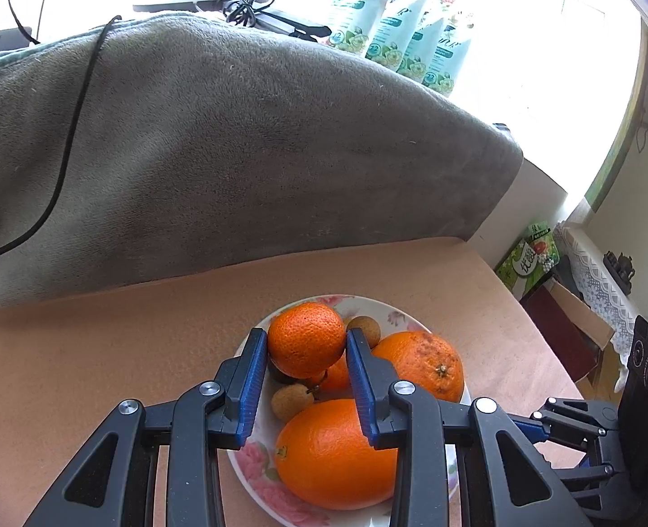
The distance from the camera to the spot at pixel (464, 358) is 0.246m.
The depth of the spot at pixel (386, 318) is 0.220m.
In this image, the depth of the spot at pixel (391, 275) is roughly 0.293m.
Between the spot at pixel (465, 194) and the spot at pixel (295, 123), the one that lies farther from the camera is the spot at pixel (465, 194).
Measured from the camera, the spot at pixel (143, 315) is 0.172m away.
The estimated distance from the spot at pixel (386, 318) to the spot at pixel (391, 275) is 0.082m.
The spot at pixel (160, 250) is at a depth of 0.162m.
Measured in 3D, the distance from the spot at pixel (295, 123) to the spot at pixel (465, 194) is 0.262m.
